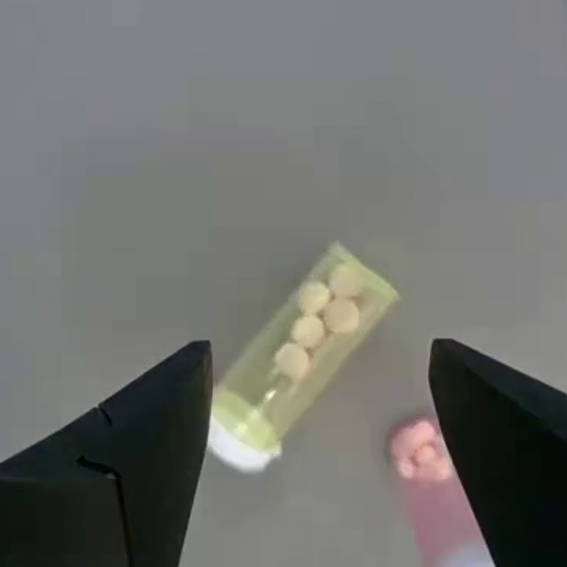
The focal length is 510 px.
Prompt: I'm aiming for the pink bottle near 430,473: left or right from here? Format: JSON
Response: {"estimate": "right"}

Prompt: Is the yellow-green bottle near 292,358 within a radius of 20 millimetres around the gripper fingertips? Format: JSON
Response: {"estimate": false}

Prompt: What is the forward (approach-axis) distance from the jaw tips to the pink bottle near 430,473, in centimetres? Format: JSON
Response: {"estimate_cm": 3}

